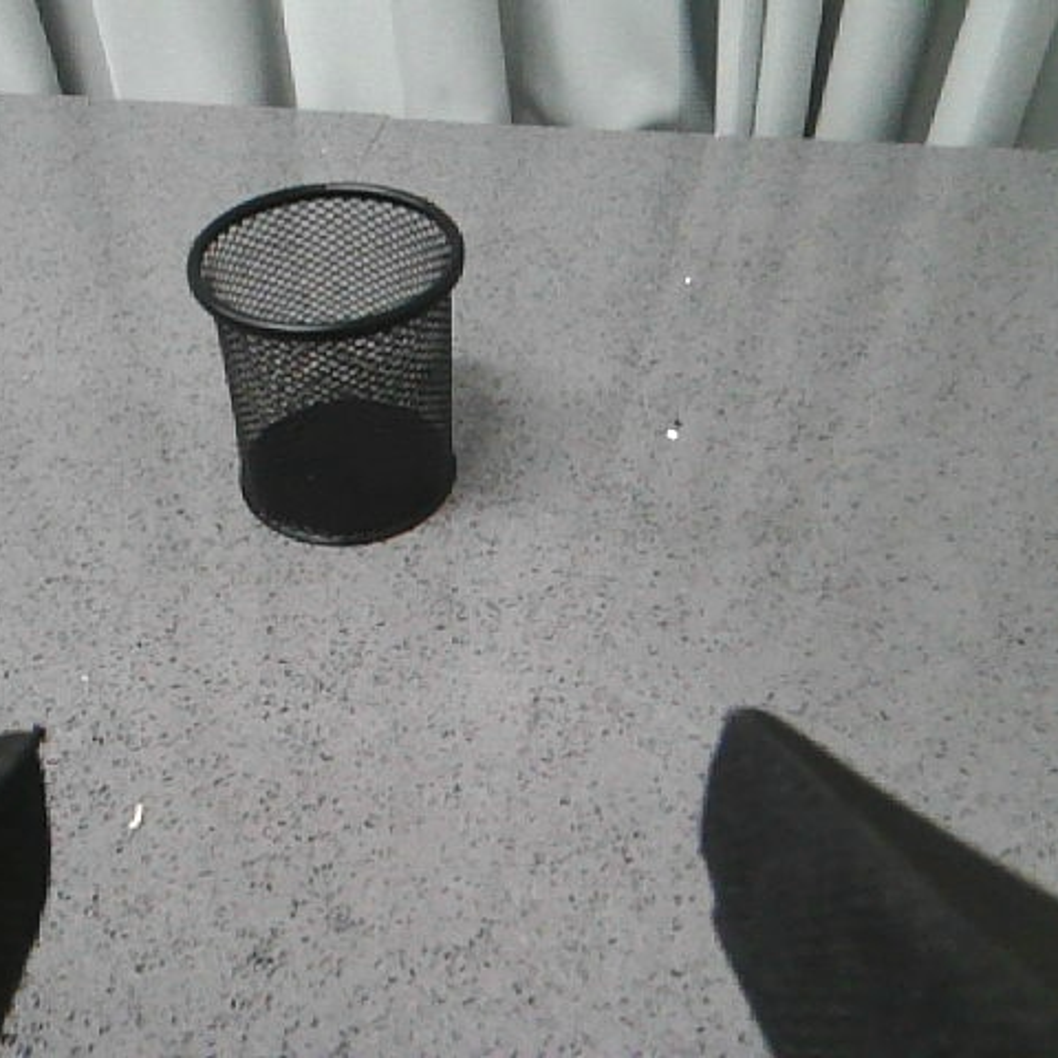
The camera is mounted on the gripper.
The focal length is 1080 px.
**I'd like to know the width of the bucket at (331, 364). Report lengths in centimeters. Reply in plain English.**
Somewhere near 7.6 cm.

**Tell me the distance from the camera to the bucket at (331, 364). Report lengths in centimeters. Reply in plain English.**
Looks like 32.8 cm.

**Need the bucket at (331, 364)'s length. Report lengths in centimeters. Reply in plain English.**
Around 12.4 cm long.

